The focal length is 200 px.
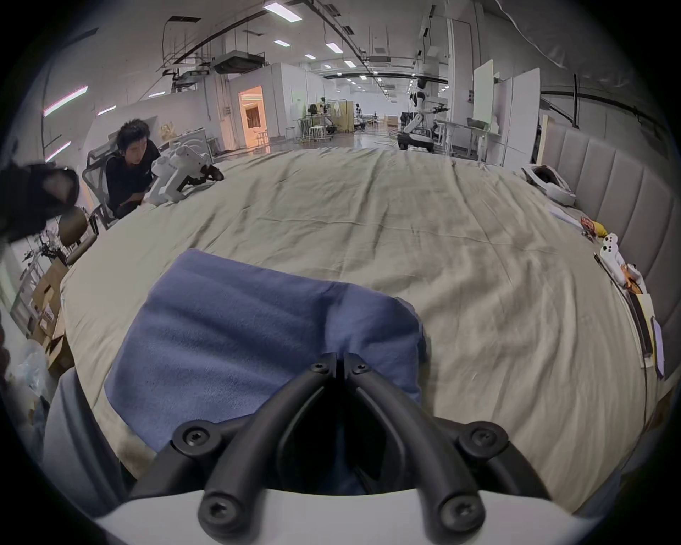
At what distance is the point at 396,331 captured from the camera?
0.427 feet

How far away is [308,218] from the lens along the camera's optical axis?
0.950 ft

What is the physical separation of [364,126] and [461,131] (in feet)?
10.466

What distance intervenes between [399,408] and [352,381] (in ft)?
0.082

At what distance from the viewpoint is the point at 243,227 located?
11.14 inches

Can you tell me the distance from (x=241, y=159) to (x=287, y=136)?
605.7 cm

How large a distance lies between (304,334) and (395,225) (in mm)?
201

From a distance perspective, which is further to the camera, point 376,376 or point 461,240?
point 461,240

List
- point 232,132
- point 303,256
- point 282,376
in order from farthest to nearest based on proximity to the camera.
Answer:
point 232,132
point 303,256
point 282,376

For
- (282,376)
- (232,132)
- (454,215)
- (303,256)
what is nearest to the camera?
(282,376)

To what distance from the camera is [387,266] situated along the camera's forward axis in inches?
8.19

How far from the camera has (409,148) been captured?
287.0cm

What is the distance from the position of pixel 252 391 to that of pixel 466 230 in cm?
32.3

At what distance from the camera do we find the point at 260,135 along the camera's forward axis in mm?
5463

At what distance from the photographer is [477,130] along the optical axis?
2.366 metres

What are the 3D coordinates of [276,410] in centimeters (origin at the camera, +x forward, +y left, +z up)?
(5.7, 2.2, -4.8)

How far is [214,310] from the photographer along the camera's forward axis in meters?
0.131

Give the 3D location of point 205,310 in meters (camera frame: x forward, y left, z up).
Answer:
(0.130, 0.103, -0.028)

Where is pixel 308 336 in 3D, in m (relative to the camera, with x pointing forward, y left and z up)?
(0.134, 0.022, -0.044)

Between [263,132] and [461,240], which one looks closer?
[461,240]

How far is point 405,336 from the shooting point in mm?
129

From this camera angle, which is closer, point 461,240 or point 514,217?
point 461,240
